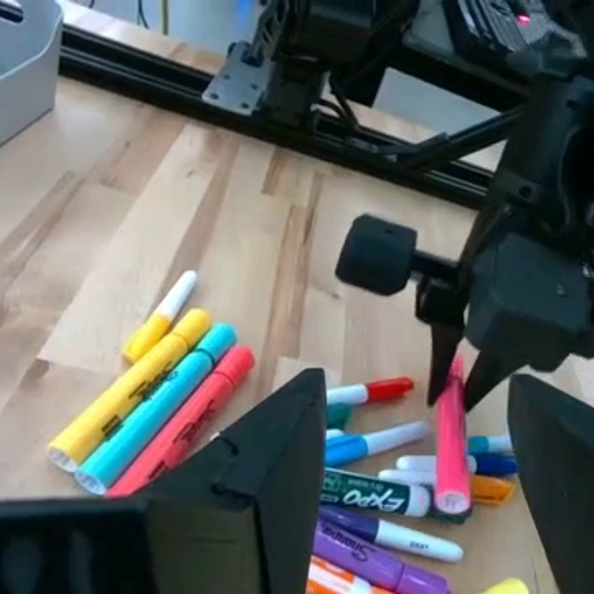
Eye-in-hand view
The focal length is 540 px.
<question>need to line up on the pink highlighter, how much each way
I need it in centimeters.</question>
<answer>Go 3.2 centimetres right and 12.9 centimetres down.</answer>
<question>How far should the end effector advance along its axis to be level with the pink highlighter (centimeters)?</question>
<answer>Still 14.3 centimetres.</answer>
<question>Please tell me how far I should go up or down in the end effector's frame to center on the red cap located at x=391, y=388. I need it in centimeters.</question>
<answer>It's 11.9 centimetres down in the gripper's frame.</answer>
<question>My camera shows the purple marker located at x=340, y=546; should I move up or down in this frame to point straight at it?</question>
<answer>Needs to go down.</answer>
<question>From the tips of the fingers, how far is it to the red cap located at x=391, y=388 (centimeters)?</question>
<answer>The red cap located at x=391, y=388 is 24.8 centimetres away.</answer>
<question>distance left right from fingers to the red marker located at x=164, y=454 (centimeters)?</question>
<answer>11.5 centimetres left or so.</answer>
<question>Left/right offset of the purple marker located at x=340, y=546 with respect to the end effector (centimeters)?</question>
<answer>It's 2.8 centimetres left.</answer>
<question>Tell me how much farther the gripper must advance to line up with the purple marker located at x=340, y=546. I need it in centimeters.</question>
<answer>10.6 centimetres along the approach axis.</answer>
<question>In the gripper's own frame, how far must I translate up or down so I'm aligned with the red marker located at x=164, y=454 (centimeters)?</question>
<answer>It's 10.5 centimetres down in the gripper's frame.</answer>
